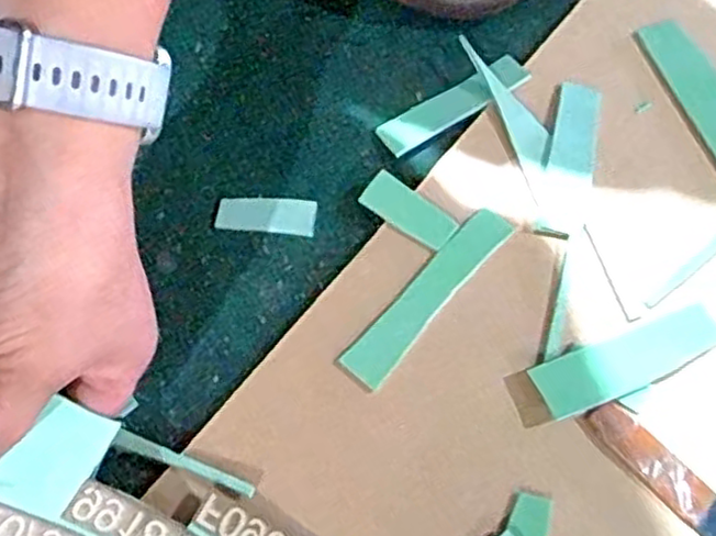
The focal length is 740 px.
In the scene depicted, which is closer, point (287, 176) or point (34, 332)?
point (34, 332)

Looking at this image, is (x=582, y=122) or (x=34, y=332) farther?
(x=582, y=122)

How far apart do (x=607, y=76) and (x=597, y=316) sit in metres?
0.147

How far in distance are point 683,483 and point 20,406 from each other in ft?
0.871

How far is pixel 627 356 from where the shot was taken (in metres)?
0.341

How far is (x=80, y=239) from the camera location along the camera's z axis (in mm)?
224

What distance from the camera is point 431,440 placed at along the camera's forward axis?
1.073 feet

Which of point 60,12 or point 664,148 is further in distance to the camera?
point 664,148

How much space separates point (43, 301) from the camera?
223mm

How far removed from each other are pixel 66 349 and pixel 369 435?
145 millimetres

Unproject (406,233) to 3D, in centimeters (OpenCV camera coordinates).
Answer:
(2.4, -1.7, 36.5)

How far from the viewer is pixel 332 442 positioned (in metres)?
0.328

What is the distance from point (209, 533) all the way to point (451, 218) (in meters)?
0.182

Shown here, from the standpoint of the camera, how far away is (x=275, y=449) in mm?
324

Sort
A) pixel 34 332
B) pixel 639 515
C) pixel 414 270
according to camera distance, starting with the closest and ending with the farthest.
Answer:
pixel 34 332 < pixel 639 515 < pixel 414 270

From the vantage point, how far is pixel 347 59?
0.417m

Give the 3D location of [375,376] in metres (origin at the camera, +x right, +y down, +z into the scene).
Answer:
(0.008, 0.049, 0.336)

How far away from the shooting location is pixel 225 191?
380 mm

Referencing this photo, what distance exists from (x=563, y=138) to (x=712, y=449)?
0.166 metres

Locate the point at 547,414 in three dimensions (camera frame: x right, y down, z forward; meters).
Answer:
(0.084, 0.065, 0.328)

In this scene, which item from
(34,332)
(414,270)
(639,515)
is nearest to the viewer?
(34,332)

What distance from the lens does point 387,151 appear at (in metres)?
0.392

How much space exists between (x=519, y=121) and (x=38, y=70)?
25.3cm
